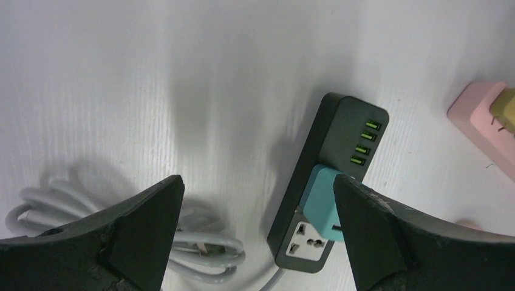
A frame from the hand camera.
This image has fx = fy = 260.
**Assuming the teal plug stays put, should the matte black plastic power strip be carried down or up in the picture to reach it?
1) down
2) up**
1)

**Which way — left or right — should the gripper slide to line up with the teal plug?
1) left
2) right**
2)

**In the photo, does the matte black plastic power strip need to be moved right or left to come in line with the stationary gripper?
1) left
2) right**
1)

